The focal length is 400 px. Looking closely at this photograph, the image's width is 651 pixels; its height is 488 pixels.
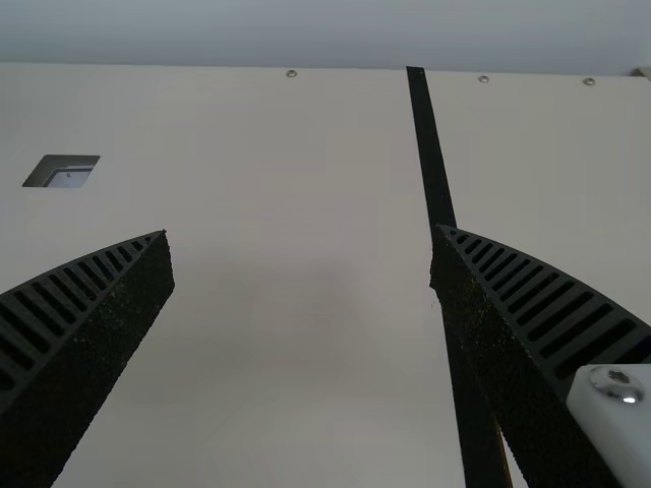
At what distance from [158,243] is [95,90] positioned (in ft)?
1.657

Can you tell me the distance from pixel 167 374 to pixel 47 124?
36.5 cm

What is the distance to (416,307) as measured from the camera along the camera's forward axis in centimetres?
31.2

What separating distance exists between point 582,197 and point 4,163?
1.954ft

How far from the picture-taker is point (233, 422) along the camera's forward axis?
0.852 ft

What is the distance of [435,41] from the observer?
0.557 metres

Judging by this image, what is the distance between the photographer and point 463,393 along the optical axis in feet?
0.883

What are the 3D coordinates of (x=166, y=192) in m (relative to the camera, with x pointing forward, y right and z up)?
(0.391, -0.157, 0.050)

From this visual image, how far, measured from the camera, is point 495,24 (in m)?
0.538

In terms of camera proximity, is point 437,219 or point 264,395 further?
point 437,219

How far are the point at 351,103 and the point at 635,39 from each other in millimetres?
413

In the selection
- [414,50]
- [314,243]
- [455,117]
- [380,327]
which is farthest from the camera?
[414,50]

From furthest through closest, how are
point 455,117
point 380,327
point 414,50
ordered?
point 414,50, point 455,117, point 380,327

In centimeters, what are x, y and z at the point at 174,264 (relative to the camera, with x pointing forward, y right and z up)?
(33.7, -12.8, -1.8)

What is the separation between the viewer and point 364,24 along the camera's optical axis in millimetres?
545

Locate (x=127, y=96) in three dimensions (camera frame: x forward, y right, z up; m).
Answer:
(0.498, -0.250, 0.185)

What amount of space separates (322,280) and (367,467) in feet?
0.459

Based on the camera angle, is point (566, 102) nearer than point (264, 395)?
No

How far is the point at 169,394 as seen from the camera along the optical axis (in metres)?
0.271

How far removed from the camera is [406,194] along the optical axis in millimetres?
389

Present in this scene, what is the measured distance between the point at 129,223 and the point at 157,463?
211mm

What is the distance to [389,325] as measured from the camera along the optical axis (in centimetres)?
30.3

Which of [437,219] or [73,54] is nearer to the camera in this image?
[437,219]
